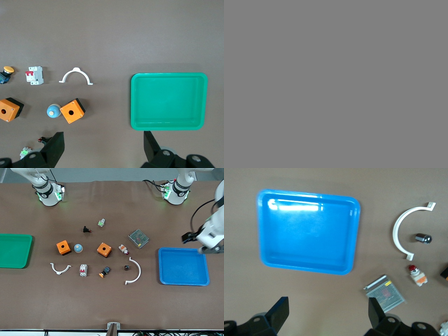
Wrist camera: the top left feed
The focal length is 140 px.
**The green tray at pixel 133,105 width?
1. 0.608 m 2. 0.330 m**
2. 0.330 m

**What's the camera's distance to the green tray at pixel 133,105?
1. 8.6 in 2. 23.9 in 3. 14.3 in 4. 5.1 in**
2. 23.9 in

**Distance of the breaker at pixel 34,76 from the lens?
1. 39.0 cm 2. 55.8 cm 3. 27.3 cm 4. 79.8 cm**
2. 55.8 cm

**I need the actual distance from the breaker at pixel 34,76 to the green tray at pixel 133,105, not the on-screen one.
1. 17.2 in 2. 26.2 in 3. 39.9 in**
1. 17.2 in

